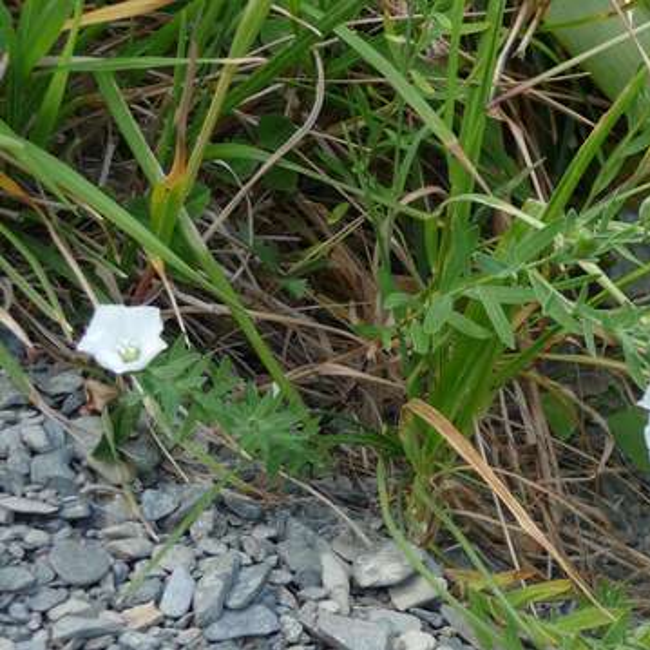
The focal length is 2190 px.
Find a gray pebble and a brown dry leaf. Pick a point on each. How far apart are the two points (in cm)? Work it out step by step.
Gray pebble: at (243, 623), depth ≈ 37.3 cm
Brown dry leaf: at (498, 489), depth ≈ 38.5 cm
Difference across the image ≈ 4.9 cm
Depth difference = 38.5 - 37.3 = 1.2 cm
Total distance = √(difference across the image² + depth difference²) = √(4.9² + 1.2²) = 5.0 cm
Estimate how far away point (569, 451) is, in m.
0.466
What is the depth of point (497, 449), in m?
0.442
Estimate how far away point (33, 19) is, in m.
0.402
